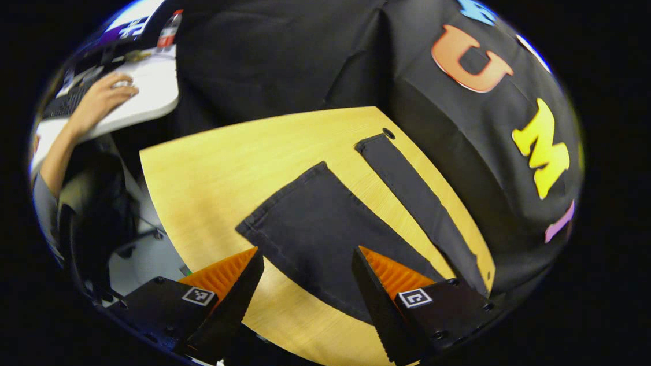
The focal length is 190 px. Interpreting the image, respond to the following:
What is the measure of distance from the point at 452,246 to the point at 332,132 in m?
0.438

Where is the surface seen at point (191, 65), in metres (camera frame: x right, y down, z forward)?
(-0.524, -0.537, 0.441)

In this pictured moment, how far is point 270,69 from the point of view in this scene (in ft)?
2.008

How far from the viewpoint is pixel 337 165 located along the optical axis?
1.111 ft

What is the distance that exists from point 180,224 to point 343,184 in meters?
0.262

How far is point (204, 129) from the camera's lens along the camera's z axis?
0.745 metres

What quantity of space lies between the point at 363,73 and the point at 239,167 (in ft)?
2.512

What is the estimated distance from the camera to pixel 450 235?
1.247 ft

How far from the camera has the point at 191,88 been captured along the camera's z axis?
54.1 cm

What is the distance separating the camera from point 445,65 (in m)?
0.461

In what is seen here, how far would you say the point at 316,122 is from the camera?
0.388 m

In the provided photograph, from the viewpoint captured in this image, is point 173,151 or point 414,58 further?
point 414,58

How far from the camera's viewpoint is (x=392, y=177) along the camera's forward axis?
1.288ft

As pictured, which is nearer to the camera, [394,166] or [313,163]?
[313,163]

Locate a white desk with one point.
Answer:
(155,91)

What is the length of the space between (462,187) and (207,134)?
879 mm

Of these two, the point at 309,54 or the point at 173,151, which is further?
the point at 309,54

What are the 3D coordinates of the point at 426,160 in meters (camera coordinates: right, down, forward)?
(0.375, -0.091, 0.605)

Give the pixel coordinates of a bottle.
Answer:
(168, 28)
